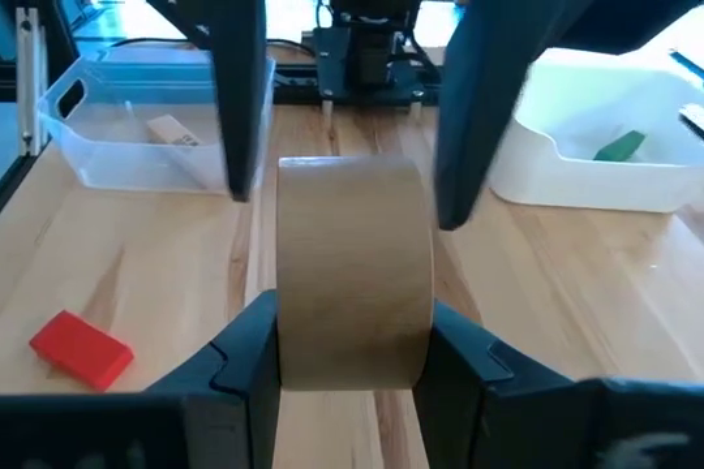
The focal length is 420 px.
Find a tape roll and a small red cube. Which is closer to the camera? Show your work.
Tape roll: at (353, 235), depth ≈ 8.3 cm
Small red cube: at (71, 344), depth ≈ 27.3 cm
Comparison: 8.3 < 27.3
Closer: tape roll
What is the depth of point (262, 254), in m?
0.352
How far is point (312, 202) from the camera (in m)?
0.086
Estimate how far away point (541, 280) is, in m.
0.339
